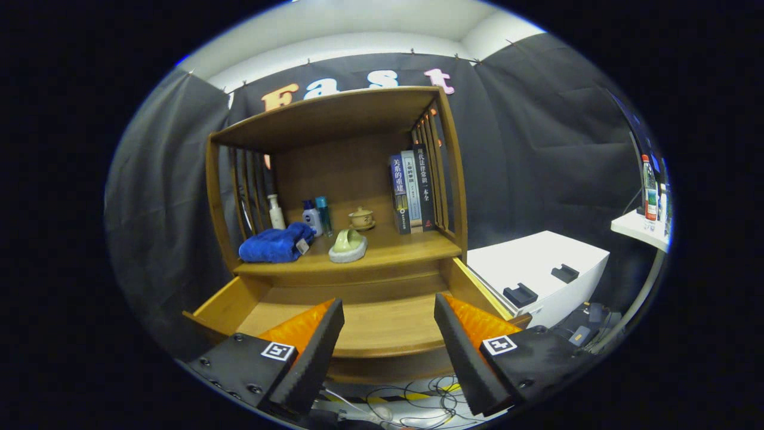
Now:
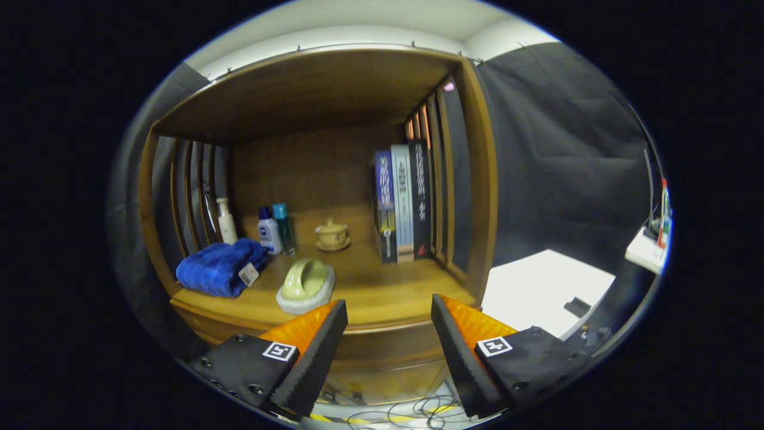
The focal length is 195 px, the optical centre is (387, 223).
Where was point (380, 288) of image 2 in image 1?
[398, 246]
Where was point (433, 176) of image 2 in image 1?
[431, 170]
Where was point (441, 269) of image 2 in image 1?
[441, 234]
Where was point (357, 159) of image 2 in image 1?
[377, 160]
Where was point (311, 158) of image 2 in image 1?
[342, 162]
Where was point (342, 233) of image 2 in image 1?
[369, 217]
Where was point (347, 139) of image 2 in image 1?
[368, 146]
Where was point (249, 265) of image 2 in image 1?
[302, 240]
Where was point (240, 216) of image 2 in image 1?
[286, 209]
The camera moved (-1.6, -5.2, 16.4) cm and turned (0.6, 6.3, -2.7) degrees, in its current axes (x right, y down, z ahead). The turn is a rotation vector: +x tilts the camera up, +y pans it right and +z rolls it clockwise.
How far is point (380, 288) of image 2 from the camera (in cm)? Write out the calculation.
In image 1: (398, 246)
Lens distortion: too large to triangulate
Depth by eye ≈ 29.7 cm
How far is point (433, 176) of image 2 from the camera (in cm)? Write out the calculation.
In image 1: (431, 170)
Lens distortion: too large to triangulate
Depth by eye ≈ 35.8 cm
